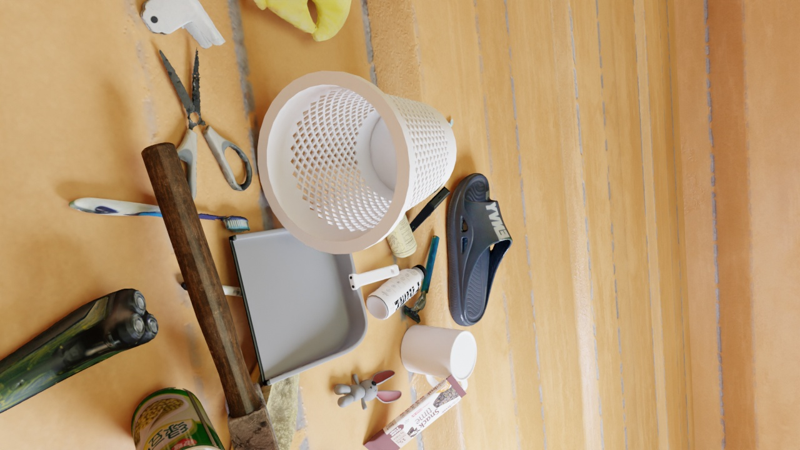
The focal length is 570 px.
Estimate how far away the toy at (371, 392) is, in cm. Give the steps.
Edges: (333, 389), (394, 373)
Physical span across the view: about 8.7 cm
Span in the image = sqrt((394 - 333)^2 + (389 - 373)^2) = 63 px
Distance = focal length * physical span / span in the image = 570 * 8.7 / 63 = 78.7 cm
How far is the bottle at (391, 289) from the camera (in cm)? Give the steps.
Edges: (370, 314), (424, 268)
Physical span across the view: about 10.4 cm
Span in the image = sqrt((424 - 370)^2 + (314 - 268)^2) = 71 px
Distance = focal length * physical span / span in the image = 570 * 10.4 / 71 = 83.5 cm
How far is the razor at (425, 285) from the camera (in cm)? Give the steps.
Edges: (436, 236), (410, 319)
Physical span across the view: about 13.7 cm
Span in the image = sqrt((436 - 410)^2 + (319 - 236)^2) = 87 px
Distance = focal length * physical span / span in the image = 570 * 13.7 / 87 = 89.8 cm
